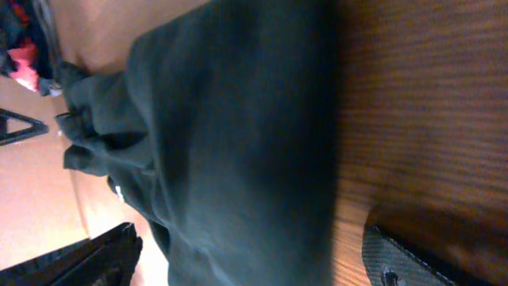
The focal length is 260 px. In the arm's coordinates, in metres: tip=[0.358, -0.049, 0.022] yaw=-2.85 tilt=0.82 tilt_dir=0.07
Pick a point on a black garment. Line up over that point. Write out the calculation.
Black garment: pixel (202, 127)
Going straight down, the gripper lands at: (281, 219)
Error right in the picture ≈ -0.043 m
Error up in the picture ≈ 0.033 m
Picture right, in the arm's axes = (cos(yaw), sin(yaw)) = (cos(-2.85), sin(-2.85)) = (-0.958, -0.287)
Picture up, in the arm's axes = (-sin(yaw), cos(yaw)) = (0.287, -0.958)
Move = error right * picture right + error up * picture up = -0.043 * (-0.958, -0.287) + 0.033 * (0.287, -0.958) = (0.051, -0.019) m
Target = tip + move = (0.358, -0.049) + (0.051, -0.019) = (0.409, -0.068) m
Distance to move = sqrt(0.051^2 + (-0.019)^2) = 0.054 m
Already lined up (within 0.02 m)? 0.054 >= 0.02, so no
